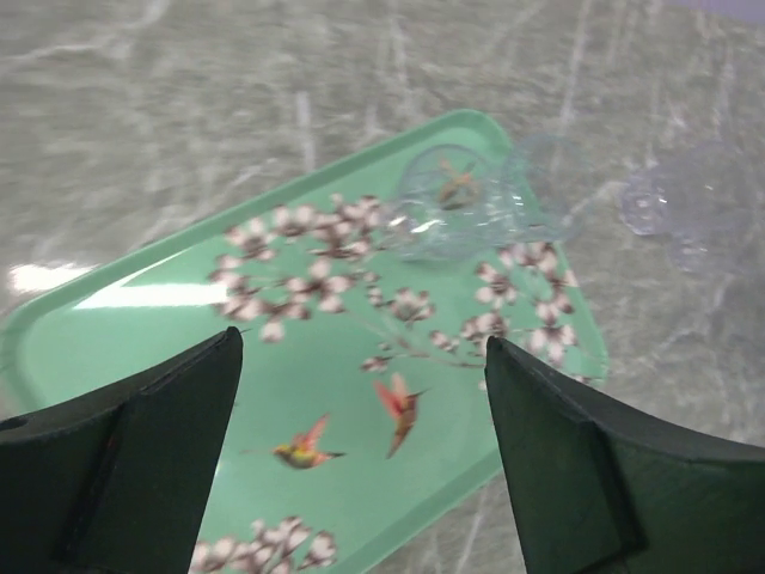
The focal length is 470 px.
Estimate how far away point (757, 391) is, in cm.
54.8
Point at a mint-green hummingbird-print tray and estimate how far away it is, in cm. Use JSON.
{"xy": [360, 435], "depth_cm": 39.5}
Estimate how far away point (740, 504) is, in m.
0.048
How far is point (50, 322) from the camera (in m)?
0.332
